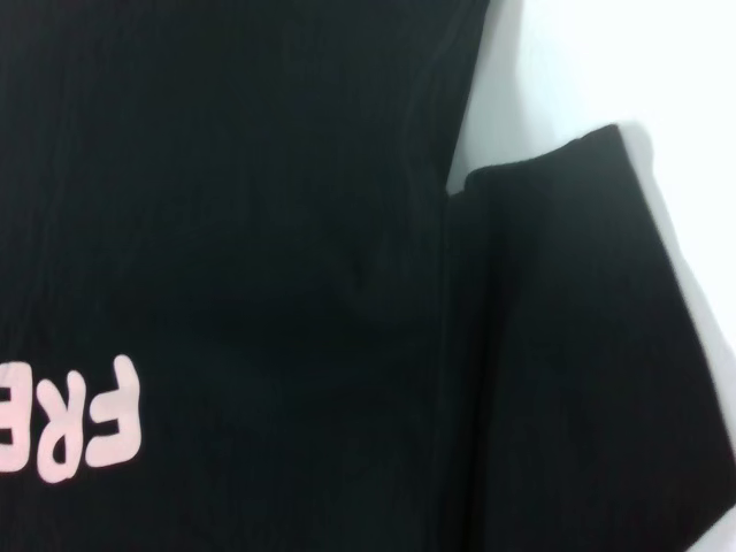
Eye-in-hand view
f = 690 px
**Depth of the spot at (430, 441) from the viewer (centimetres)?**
About 23.2 cm

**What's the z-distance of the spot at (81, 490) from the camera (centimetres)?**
About 31.8 cm

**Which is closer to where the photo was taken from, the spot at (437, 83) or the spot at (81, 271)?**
The spot at (437, 83)

